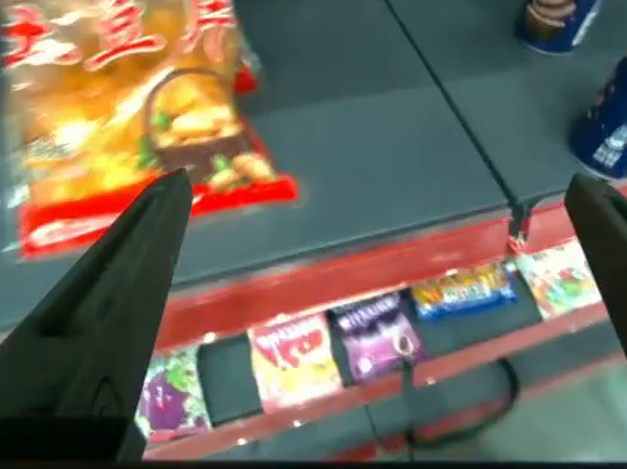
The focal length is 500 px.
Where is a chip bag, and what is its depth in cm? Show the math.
Location: (125, 98)
Edge pixels: (4, 98), (246, 42)
Span in pixels = √((246 - 4)² + (98 - 42)²) = 248 px
Physical span ≈ 15.3 cm
Distance from the camera = focal length · physical span / span in pixels = 500 · 15.3 / 248 = 30.8 cm
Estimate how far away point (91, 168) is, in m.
0.30
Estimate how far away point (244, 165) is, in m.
0.33
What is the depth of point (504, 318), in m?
0.77
